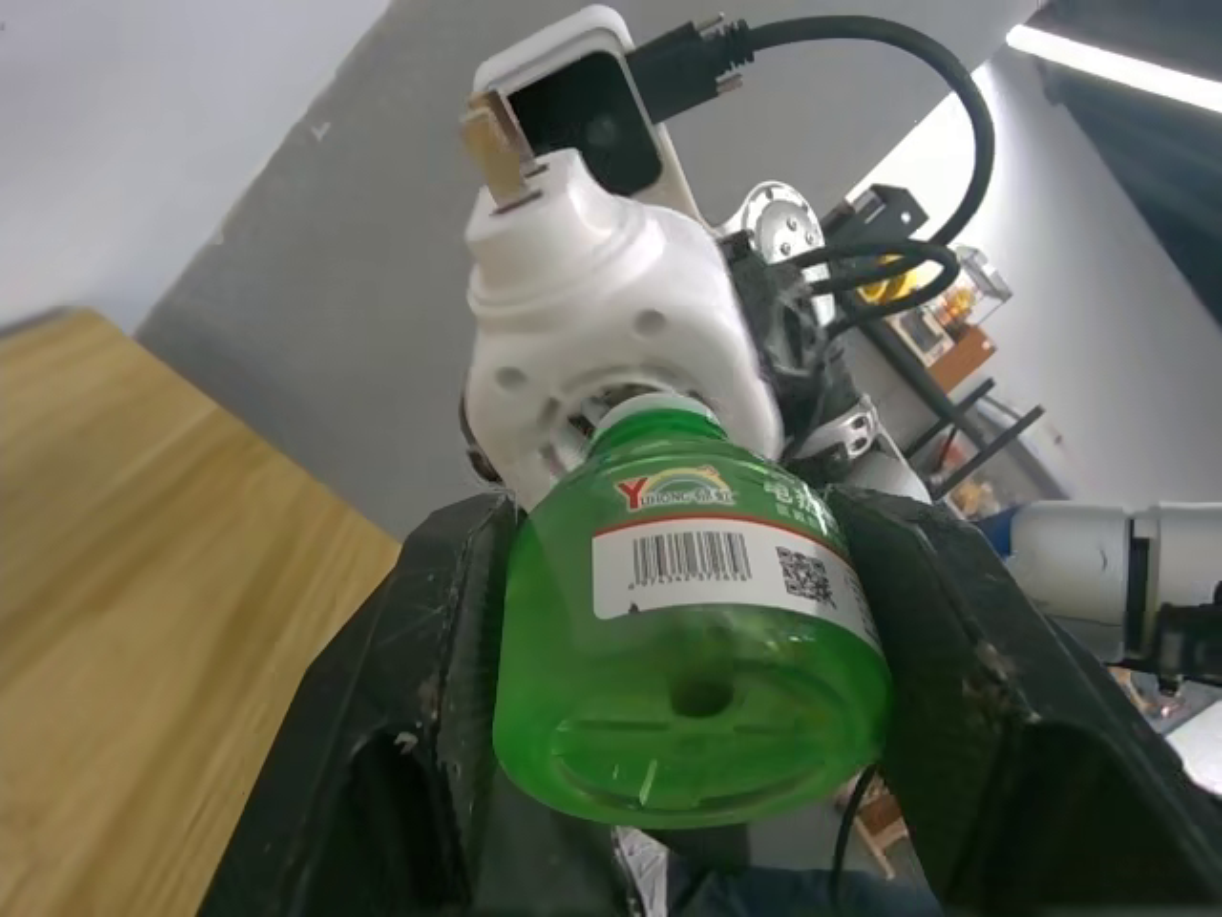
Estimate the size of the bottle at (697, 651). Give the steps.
Real size ≈ 5.0 cm
Opposite edges: (681, 826), (718, 427)
Apparent size = sqrt((718 - 681)^2 + (826 - 427)^2) = 401 px
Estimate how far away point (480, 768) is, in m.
0.07
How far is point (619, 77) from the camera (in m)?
0.20
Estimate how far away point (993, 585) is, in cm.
6.9
